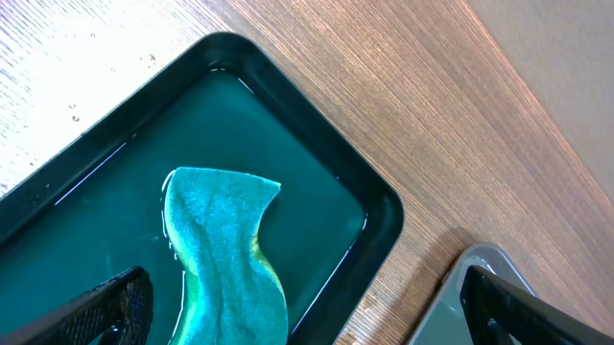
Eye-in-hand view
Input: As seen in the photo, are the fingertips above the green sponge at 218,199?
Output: no
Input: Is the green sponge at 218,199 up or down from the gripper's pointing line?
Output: down
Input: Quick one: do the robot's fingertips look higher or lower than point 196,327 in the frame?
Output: higher
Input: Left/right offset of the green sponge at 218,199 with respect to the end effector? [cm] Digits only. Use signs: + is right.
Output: -5.3
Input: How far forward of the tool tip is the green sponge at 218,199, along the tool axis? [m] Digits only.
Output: 0.089
